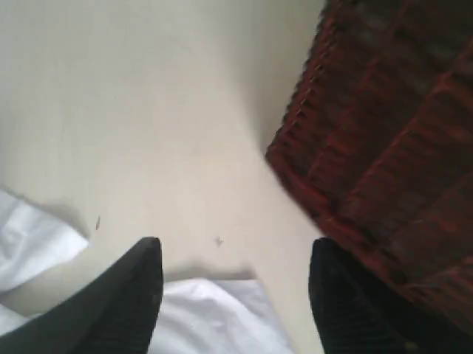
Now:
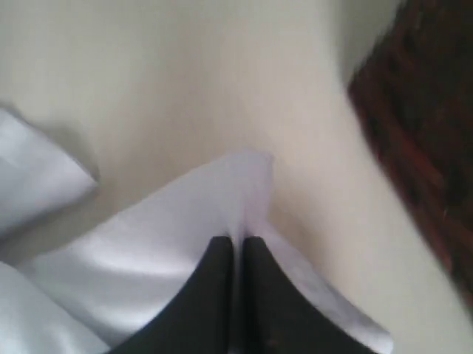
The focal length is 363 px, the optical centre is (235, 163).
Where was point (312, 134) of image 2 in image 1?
[246, 192]
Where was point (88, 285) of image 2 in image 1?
hidden
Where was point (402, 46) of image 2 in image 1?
[289, 138]
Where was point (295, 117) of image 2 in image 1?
[233, 182]
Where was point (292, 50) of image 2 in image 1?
[228, 141]
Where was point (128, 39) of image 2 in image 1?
[121, 139]
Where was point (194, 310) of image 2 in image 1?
on the gripper
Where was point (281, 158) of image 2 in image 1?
[227, 208]
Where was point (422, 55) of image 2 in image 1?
[298, 143]
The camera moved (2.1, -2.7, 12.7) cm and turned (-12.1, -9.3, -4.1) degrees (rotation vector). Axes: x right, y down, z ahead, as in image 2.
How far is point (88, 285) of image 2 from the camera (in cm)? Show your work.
In image 1: hidden, so can't triangulate
Depth ≈ 18.0 cm
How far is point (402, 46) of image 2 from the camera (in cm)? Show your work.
In image 1: (289, 138)
Lens distortion: small
Corrected for the turn = (289, 138) rotated by (12.1, 9.3, 4.1) degrees = (359, 62)
Shift in x = 359 − 402 = -43 px
Pixels from centre = 359 − 235 = 124 px
Depth = (focal length × move right − pixels from centre × move ahead) ÷ shift = (363 × 2.1 − 124 × 12.7) ÷ (-43) = (762.3 − 1574.8) ÷ (-43) = -812.5 ÷ (-43) = 18.9 cm
